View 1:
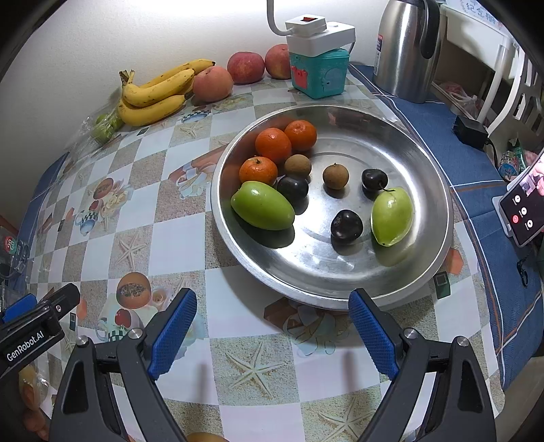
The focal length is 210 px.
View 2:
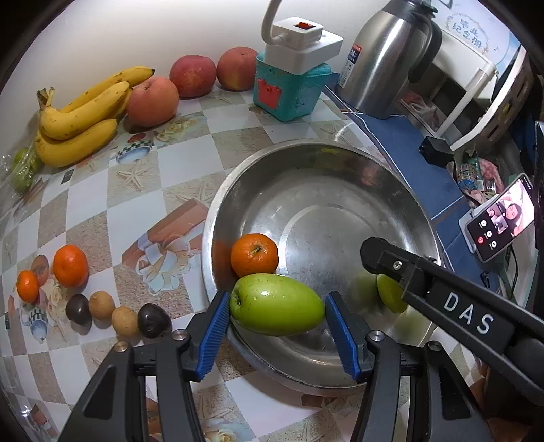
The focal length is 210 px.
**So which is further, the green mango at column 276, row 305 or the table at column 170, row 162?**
The table

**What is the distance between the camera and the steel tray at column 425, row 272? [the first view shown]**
12.5 centimetres

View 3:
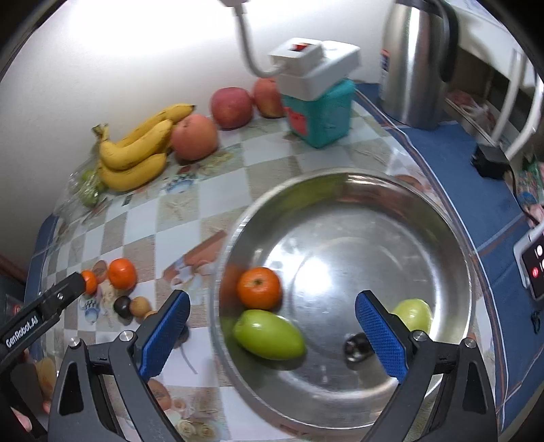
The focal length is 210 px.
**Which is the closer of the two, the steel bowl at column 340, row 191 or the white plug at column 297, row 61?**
The white plug

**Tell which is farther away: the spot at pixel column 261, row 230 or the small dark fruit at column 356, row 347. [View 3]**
The spot at pixel column 261, row 230

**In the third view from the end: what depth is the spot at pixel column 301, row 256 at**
17.7 centimetres

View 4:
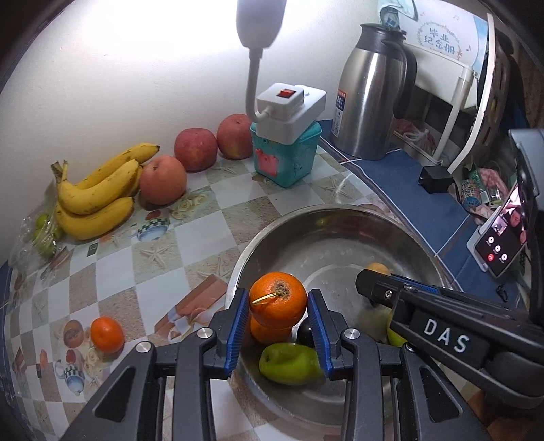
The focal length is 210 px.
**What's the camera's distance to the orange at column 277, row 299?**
11.4 centimetres

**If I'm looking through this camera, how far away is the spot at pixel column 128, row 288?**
19.9 centimetres

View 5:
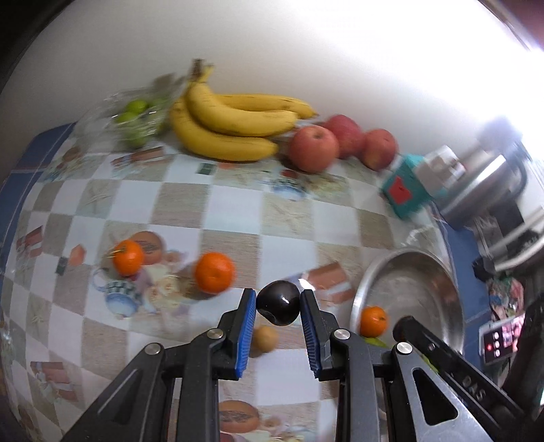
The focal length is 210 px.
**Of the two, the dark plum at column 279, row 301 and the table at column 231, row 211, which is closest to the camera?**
The dark plum

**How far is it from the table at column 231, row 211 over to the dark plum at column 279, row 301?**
15.0 centimetres

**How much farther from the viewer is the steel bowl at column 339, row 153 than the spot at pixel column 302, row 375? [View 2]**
7.9 centimetres

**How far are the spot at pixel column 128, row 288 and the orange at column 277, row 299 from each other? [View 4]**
19.7 centimetres

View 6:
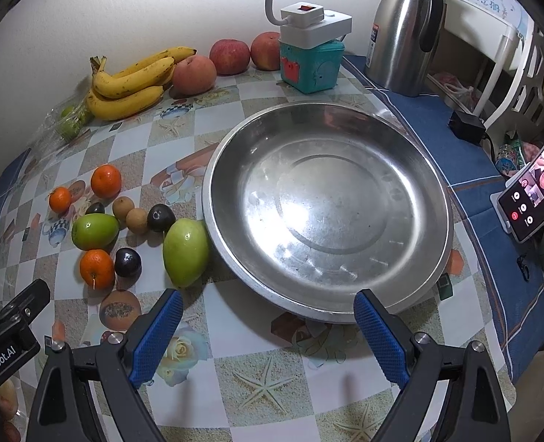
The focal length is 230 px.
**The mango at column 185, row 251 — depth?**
15.6 centimetres

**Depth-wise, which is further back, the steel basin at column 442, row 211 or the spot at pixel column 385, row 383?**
The steel basin at column 442, row 211

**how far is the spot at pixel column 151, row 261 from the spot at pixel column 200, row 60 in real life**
29.9 centimetres

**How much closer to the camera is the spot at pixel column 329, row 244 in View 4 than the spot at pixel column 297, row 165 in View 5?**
4.5 centimetres

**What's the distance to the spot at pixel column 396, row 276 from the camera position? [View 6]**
17.1 centimetres

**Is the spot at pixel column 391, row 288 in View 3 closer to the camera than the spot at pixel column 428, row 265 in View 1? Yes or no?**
No

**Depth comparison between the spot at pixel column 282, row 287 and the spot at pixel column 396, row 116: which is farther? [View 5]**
The spot at pixel column 396, row 116

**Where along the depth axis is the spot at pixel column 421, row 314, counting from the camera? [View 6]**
15.7 centimetres

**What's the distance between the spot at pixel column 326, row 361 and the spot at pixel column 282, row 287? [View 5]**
6.5 centimetres

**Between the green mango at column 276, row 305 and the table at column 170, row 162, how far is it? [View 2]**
18.9 centimetres

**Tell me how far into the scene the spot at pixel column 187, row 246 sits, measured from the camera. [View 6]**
15.7 centimetres

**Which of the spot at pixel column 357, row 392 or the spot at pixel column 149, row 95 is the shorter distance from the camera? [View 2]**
The spot at pixel column 357, row 392

